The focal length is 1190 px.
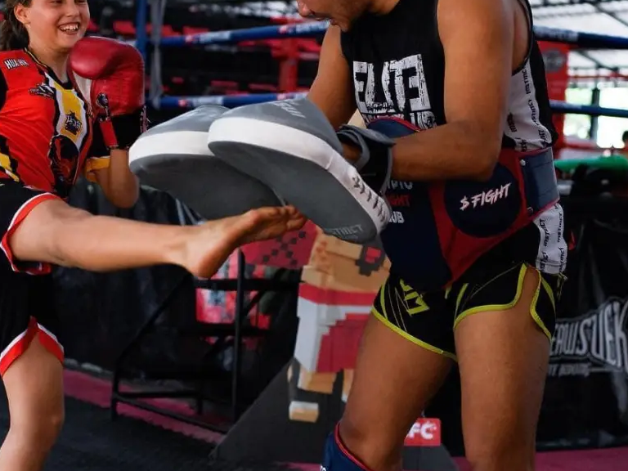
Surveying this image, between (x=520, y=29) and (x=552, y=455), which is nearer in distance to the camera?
(x=520, y=29)

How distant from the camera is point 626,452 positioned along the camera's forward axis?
425cm

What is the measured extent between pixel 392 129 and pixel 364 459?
59 centimetres

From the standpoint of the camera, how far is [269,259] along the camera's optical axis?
3988mm

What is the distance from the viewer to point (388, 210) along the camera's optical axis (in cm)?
149

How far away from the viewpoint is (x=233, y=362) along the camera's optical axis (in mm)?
4099

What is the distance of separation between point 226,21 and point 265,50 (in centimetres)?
342

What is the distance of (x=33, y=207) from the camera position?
190 cm

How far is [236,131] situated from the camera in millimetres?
1354

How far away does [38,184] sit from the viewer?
218cm

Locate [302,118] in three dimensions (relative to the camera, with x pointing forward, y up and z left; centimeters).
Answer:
(139, 14, 1)

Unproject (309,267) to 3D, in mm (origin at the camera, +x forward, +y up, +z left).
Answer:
(3701, -101, 14)

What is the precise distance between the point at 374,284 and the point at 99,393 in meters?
1.59

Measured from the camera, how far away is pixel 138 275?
4828 mm

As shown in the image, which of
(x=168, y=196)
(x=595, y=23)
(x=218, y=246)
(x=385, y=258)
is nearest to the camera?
(x=218, y=246)

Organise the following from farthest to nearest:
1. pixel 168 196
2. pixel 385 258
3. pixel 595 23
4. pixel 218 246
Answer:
pixel 595 23 → pixel 168 196 → pixel 385 258 → pixel 218 246

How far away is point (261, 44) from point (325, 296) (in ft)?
22.8

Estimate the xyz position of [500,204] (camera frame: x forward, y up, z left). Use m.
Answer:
(1.79, 0.05, -0.28)

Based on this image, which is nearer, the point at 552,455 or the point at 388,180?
the point at 388,180

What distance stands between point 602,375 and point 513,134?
8.65 ft

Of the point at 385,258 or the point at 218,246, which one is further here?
the point at 385,258

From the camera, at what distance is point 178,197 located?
1.62 meters

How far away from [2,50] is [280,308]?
1989 mm
